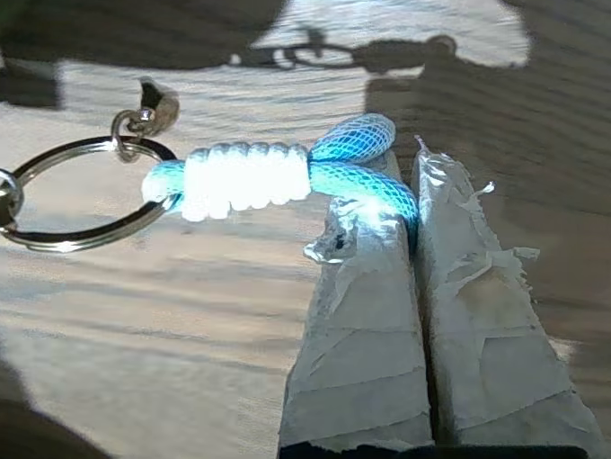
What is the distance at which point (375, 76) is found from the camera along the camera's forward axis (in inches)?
8.61

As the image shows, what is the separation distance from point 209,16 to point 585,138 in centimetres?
15.4

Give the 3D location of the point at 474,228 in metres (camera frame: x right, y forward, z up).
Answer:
(0.030, 0.098, 0.000)

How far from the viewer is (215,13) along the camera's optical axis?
0.21 metres

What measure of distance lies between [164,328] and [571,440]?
0.27 m

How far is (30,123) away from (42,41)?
1.50 inches

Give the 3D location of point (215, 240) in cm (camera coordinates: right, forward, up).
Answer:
(-4.2, 27.2, -0.5)

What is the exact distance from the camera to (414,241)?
103 mm

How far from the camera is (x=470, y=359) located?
0.253 feet

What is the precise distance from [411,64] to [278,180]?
128 mm

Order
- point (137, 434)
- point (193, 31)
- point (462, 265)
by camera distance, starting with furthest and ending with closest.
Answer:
point (137, 434), point (193, 31), point (462, 265)

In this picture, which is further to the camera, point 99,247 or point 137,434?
point 137,434

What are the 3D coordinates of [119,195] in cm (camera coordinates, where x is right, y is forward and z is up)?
(-8.3, 26.6, 1.6)

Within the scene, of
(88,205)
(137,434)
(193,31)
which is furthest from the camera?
(137,434)

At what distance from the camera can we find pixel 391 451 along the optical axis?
0.07 m

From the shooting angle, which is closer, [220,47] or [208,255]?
[220,47]

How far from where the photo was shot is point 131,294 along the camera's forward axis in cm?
29.9

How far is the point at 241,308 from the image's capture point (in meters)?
0.29

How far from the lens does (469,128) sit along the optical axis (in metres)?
0.22

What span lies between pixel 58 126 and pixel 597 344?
27.1 centimetres

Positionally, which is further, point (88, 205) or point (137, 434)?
point (137, 434)

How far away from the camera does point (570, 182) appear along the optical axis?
0.23 metres

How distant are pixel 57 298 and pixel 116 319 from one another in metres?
0.03
